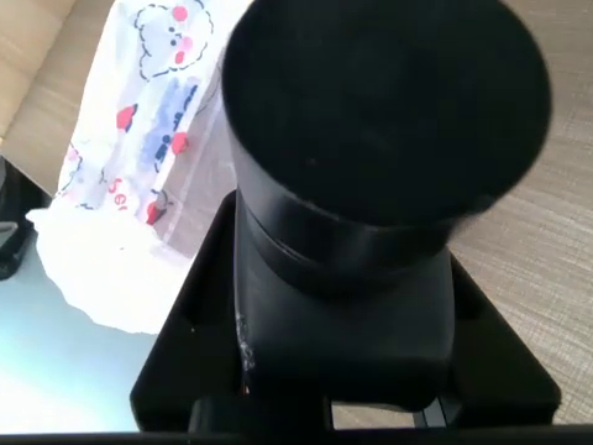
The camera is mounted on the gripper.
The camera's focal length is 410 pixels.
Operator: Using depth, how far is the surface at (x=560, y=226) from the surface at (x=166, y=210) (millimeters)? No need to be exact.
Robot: 359 mm
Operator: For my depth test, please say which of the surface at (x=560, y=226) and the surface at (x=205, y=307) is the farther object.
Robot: The surface at (x=560, y=226)
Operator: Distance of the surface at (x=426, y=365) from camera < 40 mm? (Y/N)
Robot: N
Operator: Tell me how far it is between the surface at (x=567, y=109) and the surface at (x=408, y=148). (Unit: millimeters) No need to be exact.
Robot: 289 mm
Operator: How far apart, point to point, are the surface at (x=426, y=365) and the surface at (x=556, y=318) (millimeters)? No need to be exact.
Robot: 224 mm
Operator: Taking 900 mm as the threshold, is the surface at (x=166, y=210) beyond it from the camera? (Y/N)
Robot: N
